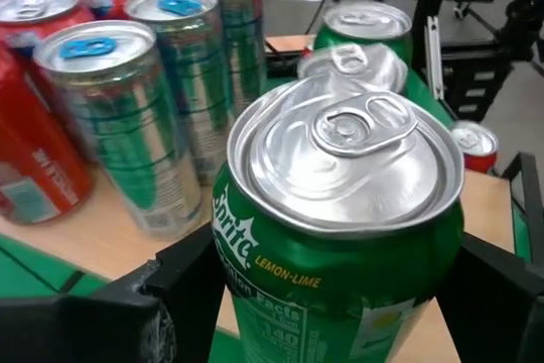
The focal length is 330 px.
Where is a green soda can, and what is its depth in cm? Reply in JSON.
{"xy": [338, 215], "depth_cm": 6.4}
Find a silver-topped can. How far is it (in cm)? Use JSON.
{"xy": [97, 58], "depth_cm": 14.6}
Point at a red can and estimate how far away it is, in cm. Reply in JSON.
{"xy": [29, 174], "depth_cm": 20.5}
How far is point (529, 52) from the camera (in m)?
0.700
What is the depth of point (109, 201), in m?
0.257
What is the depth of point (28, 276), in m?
0.363
